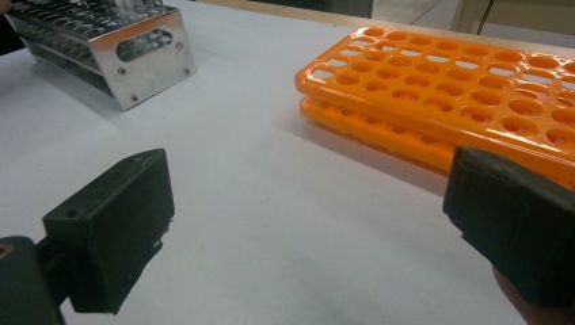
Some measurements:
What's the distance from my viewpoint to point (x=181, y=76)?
Depth: 13.6 in.
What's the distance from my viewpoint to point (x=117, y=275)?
Depth: 2.5 in.
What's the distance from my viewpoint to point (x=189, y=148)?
Depth: 10.1 in.
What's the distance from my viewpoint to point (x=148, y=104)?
Depth: 12.4 in.
